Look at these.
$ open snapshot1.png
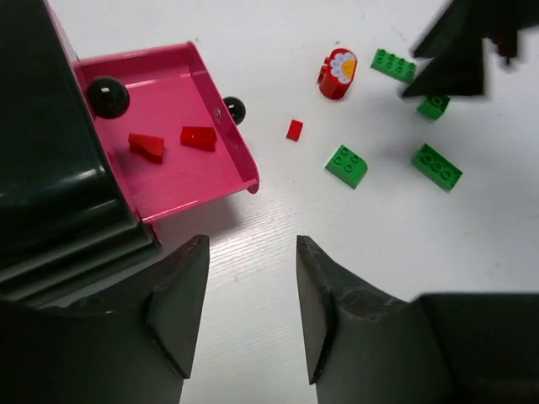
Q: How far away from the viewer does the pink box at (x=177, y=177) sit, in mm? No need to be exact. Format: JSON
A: {"answer_mm": 321}
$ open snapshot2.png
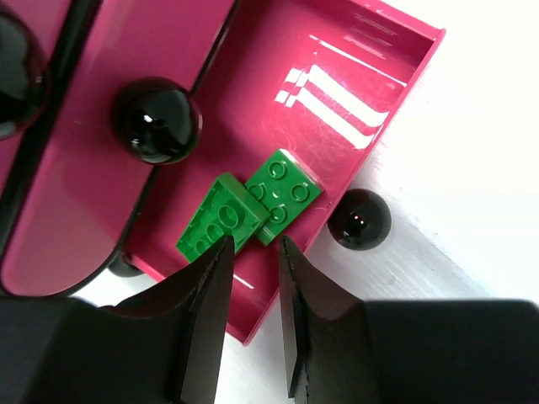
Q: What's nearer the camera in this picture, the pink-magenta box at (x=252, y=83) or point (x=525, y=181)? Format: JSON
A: {"answer": "point (x=525, y=181)"}
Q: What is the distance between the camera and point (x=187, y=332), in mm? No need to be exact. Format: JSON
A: {"answer_mm": 68}
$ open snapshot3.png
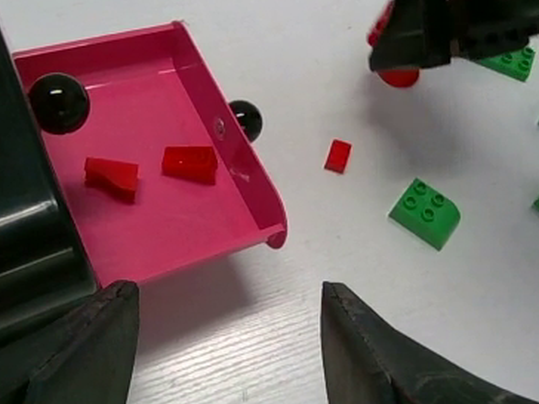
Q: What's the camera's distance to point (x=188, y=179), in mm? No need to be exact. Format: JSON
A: {"answer_mm": 375}
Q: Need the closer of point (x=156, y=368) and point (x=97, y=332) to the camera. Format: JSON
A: {"answer": "point (x=97, y=332)"}
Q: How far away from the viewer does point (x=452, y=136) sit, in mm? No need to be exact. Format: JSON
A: {"answer_mm": 501}
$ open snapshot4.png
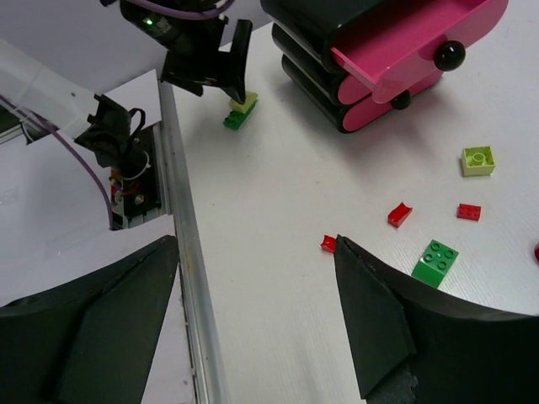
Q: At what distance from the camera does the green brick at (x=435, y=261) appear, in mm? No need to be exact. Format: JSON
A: {"answer_mm": 378}
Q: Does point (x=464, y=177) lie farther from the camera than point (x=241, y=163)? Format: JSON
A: {"answer": false}
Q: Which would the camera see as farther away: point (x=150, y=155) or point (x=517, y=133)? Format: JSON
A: {"answer": "point (x=150, y=155)"}
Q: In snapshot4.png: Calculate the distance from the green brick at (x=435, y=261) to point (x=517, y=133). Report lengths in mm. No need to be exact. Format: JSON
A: {"answer_mm": 223}
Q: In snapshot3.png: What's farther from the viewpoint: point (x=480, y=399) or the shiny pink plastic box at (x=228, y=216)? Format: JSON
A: {"answer": "shiny pink plastic box at (x=228, y=216)"}
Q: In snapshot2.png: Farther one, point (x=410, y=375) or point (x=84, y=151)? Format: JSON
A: {"answer": "point (x=84, y=151)"}
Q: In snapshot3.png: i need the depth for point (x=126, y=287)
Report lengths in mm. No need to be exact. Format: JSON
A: {"answer_mm": 137}
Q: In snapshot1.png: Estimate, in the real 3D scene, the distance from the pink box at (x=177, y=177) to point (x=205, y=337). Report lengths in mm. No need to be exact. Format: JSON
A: {"answer_mm": 168}
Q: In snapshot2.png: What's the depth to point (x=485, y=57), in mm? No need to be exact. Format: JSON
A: {"answer_mm": 159}
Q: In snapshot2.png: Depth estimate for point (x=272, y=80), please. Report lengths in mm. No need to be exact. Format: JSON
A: {"answer_mm": 184}
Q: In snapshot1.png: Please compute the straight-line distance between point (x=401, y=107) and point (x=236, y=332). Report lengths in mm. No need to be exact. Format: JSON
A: {"answer_mm": 376}
